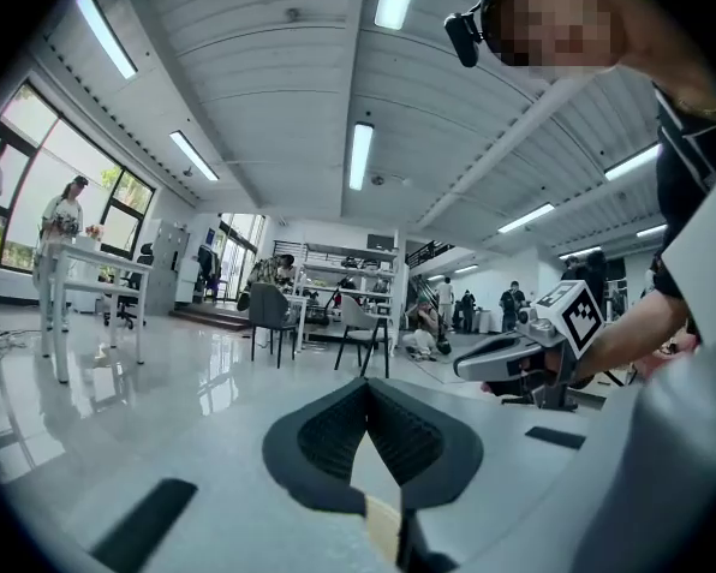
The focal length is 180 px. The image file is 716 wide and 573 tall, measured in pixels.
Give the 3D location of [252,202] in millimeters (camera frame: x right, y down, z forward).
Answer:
(-2287, -1829, 3461)

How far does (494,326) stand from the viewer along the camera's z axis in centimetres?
476.8

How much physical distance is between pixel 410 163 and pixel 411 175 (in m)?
0.277

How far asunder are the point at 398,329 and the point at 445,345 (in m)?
1.013

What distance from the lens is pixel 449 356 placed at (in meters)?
2.845

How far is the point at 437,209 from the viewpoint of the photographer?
3238mm

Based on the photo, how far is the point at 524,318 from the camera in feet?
0.620

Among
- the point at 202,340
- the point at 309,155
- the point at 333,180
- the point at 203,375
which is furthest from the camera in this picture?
the point at 333,180

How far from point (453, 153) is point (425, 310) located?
7.792 feet

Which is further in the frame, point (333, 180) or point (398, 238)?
point (398, 238)

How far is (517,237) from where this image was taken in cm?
380.1

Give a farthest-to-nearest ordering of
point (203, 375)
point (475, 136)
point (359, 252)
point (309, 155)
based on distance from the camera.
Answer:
point (359, 252), point (309, 155), point (475, 136), point (203, 375)

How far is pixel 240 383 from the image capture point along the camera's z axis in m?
1.167

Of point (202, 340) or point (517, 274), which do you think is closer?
point (202, 340)

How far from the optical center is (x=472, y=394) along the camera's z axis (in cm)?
133.4

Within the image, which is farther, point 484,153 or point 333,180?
point 333,180

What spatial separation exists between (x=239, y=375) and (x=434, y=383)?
182.6 cm

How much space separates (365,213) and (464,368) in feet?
14.045

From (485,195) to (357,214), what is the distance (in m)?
2.756

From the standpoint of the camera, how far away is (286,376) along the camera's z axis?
4.863 ft

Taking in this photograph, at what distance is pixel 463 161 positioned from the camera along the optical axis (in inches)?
82.51

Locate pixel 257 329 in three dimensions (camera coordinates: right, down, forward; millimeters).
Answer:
(-1492, 639, 2481)

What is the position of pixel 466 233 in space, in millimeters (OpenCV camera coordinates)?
(2824, -1393, 4215)
